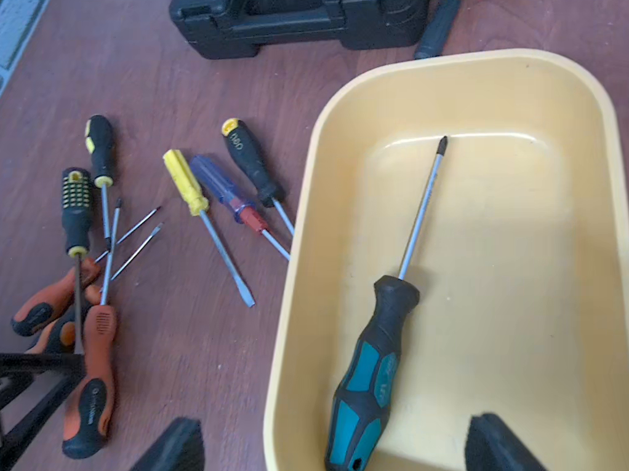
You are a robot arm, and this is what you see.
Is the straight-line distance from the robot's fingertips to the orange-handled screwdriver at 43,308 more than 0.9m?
No
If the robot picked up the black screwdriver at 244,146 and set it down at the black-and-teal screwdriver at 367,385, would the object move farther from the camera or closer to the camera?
Closer
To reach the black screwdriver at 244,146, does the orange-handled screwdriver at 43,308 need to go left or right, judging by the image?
Right
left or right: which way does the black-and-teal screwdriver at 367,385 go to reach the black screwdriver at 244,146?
Left
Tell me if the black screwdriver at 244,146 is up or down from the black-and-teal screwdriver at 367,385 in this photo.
Up
